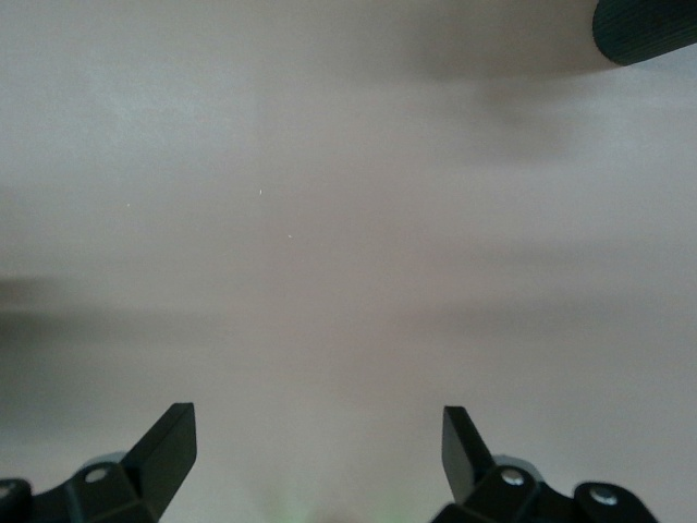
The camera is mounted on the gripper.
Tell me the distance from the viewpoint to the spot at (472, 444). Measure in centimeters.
Its depth is about 12.0 centimeters.
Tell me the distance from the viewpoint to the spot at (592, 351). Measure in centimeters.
Its depth is about 58.8 centimeters.
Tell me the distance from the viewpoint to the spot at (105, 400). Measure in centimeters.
Its depth is about 61.3 centimeters.
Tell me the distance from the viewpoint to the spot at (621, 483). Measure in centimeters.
Its depth is about 64.1 centimeters.
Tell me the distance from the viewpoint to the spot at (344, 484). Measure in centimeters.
Its depth is about 64.6 centimeters.
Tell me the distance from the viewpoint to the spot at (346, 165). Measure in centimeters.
Its depth is about 52.8 centimeters.
